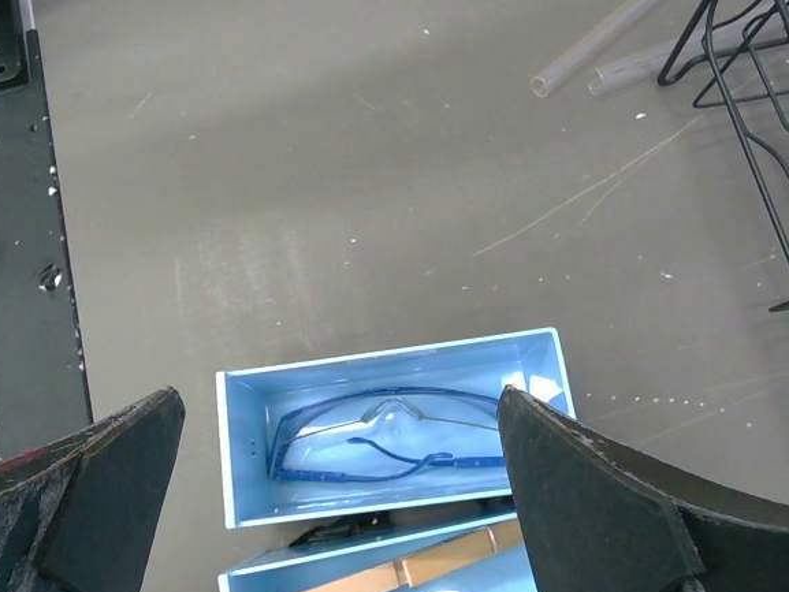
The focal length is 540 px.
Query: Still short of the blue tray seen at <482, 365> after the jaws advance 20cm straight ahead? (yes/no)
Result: No
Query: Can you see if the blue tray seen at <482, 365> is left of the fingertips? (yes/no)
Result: No
